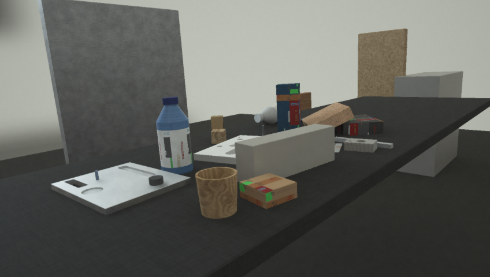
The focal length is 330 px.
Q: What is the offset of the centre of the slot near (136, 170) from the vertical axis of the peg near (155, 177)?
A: 4.1 in
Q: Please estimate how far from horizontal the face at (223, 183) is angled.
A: 86°
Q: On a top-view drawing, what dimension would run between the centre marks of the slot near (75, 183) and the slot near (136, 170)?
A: 4.3 in
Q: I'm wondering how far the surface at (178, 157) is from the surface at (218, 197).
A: 9.0 in
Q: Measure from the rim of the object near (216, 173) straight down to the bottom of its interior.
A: 2.1 in
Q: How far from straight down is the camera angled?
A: 78°
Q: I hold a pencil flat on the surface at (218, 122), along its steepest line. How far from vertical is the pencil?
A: 0°
